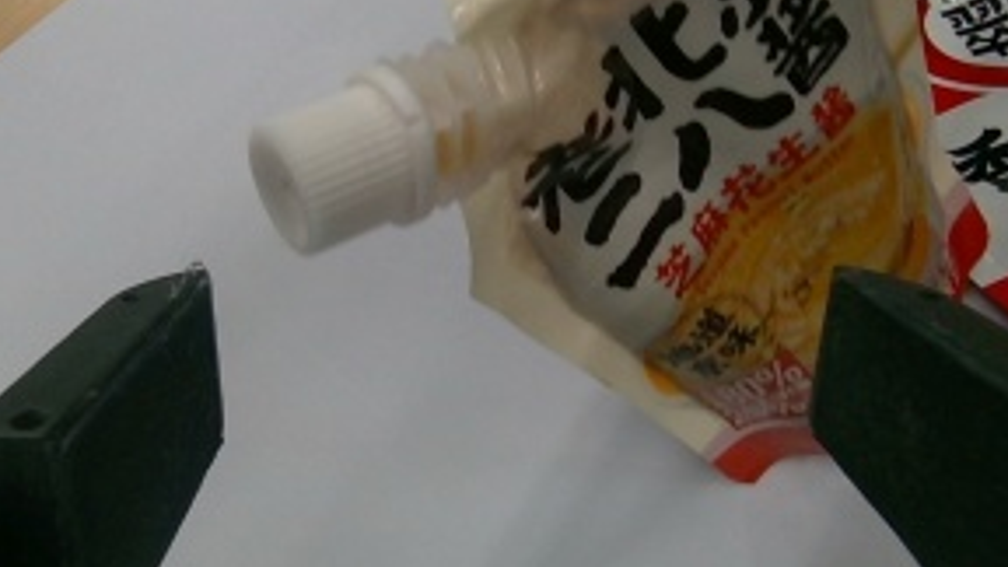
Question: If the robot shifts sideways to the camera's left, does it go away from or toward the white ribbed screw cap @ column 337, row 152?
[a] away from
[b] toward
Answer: [b]

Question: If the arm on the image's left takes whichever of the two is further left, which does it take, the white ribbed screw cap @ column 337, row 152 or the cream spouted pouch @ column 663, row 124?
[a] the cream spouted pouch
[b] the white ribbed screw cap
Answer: [b]

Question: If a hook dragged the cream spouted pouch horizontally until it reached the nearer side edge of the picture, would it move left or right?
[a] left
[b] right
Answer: [b]

